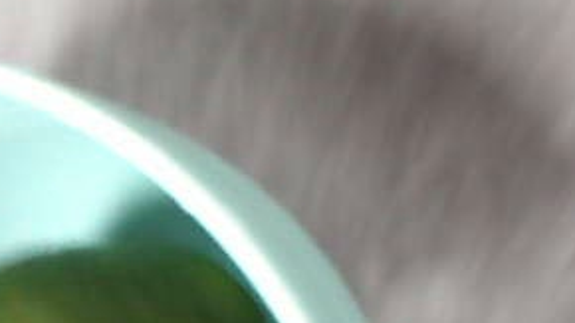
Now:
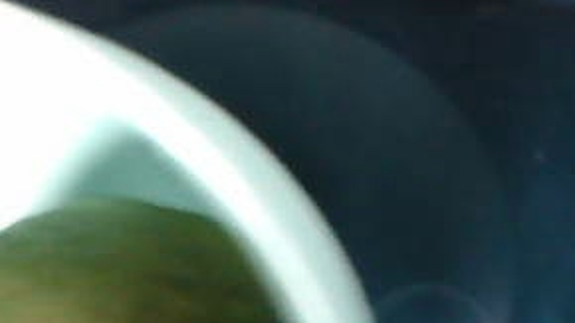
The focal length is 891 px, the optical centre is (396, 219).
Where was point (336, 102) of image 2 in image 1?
out of view
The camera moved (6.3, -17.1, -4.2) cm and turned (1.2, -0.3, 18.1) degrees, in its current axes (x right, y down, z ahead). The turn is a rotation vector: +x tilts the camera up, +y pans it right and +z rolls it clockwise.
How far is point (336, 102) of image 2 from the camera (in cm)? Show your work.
Same point in image 1: out of view, so can't triangulate
Depth by eye ≈ 13.5 cm
